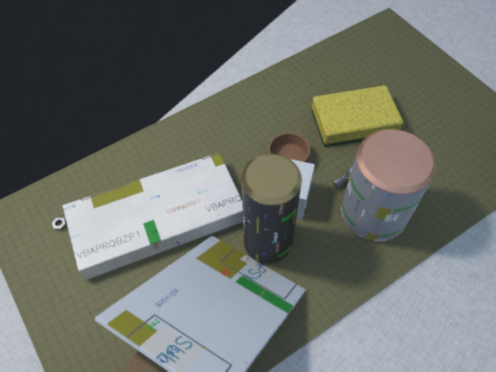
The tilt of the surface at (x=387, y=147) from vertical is 90 degrees.
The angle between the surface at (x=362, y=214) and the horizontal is 90 degrees.
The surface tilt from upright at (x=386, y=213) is 0 degrees.
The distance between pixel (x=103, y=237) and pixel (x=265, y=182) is 20.0 cm.
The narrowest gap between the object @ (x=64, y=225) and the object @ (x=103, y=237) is 0.5 cm.
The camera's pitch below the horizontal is 58 degrees.
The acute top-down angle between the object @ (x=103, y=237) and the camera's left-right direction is 22 degrees.
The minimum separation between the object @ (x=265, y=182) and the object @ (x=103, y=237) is 0.9 cm.
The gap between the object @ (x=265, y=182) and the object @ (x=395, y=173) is 6.2 cm.
